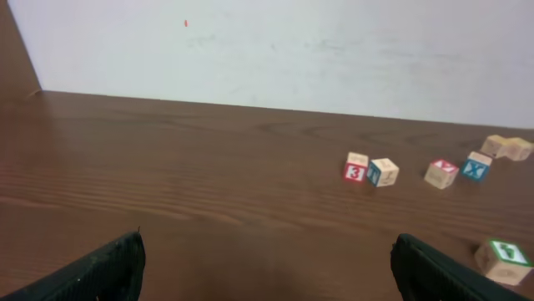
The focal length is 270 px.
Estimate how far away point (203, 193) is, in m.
0.360
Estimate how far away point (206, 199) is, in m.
0.351
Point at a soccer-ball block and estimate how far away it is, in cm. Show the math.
Location: (476, 168)
Edges: (471, 177), (482, 155)
Apparent size = sqrt((482 - 471)^2 + (177 - 155)^2) = 25 px
True size: about 3.8 cm
Depth = focal length * true size / apparent size = 270 * 3.8 / 25 = 41.0 cm
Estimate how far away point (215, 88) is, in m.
0.592
